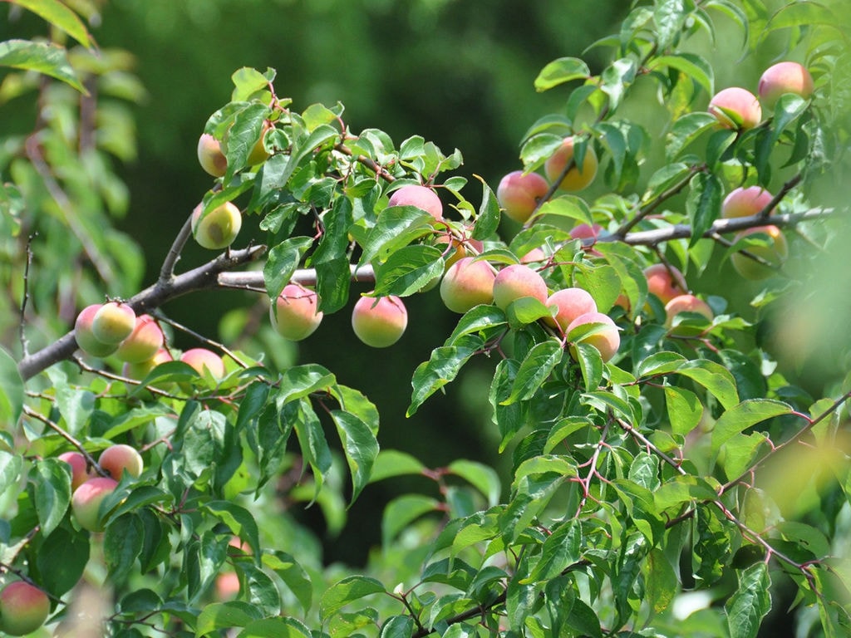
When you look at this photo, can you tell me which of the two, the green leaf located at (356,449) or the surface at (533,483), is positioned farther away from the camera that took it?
The green leaf located at (356,449) lies farther out.
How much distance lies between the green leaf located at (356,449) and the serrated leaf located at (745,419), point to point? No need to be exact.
29 cm
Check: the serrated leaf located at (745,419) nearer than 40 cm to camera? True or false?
False.
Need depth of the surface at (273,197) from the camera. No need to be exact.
Approximately 107 cm.
